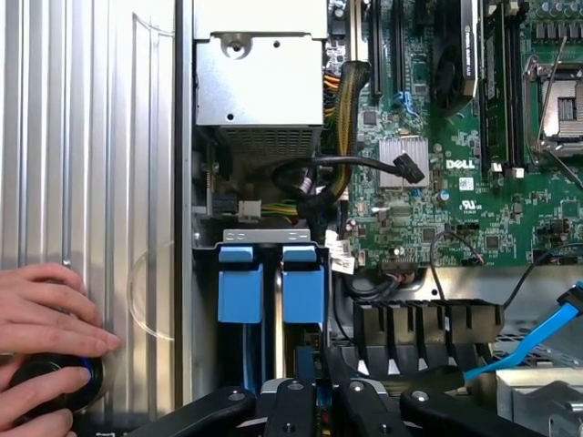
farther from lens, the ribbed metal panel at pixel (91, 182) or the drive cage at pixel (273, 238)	ribbed metal panel
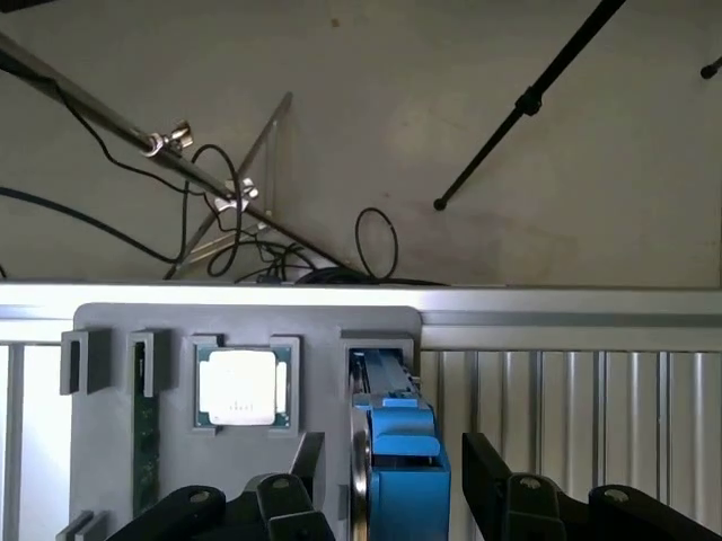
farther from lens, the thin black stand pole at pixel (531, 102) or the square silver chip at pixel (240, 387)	thin black stand pole
